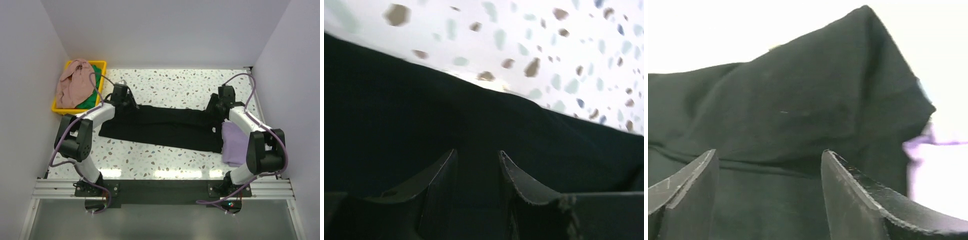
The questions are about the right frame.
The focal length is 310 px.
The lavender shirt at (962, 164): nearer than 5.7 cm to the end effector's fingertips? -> no
